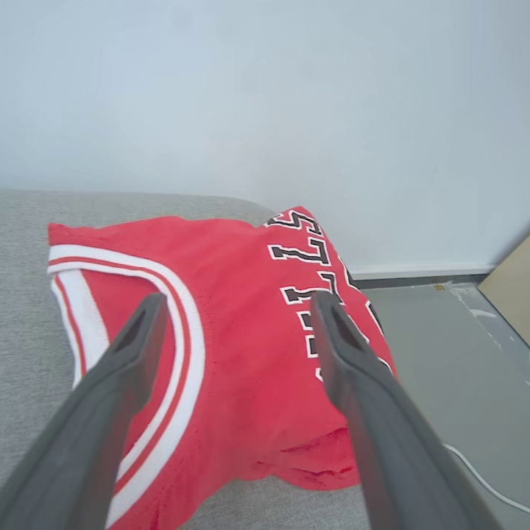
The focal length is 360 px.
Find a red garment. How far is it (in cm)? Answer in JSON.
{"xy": [238, 420], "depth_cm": 17.1}
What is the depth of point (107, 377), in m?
0.078
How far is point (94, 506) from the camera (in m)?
0.064
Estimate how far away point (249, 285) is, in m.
0.216
